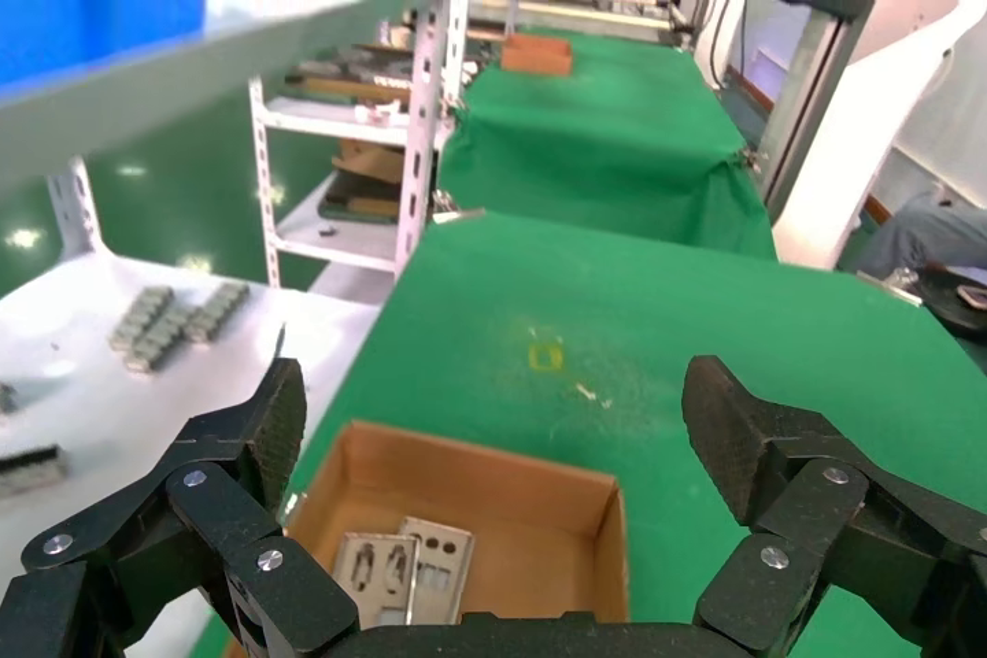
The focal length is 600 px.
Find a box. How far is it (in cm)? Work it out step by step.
Pixel: (532, 54)
Edges: (502, 50), (571, 58)
Size in pixels = sqrt((571 - 502)^2 + (58 - 50)^2) = 69 px
Physical size: about 17.7 cm
Depth = focal length * physical size / size in pixels = 600 * 17.7 / 69 = 153.9 cm
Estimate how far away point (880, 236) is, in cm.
181.4
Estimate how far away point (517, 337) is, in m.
0.56
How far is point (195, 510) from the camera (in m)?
0.10
